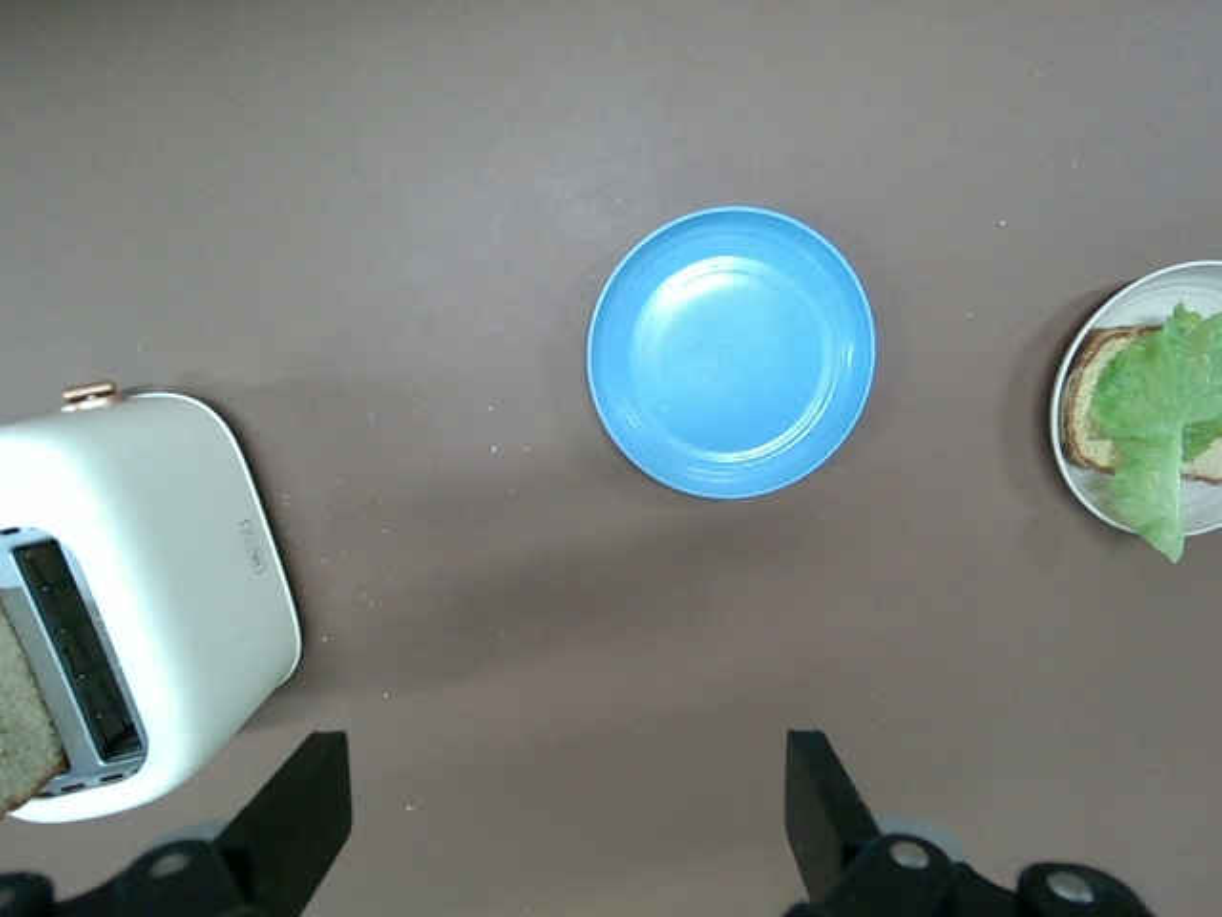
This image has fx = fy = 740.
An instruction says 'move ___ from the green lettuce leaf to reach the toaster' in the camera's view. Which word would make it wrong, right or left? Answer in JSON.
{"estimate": "right"}
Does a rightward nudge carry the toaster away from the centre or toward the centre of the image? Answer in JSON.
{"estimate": "toward the centre"}
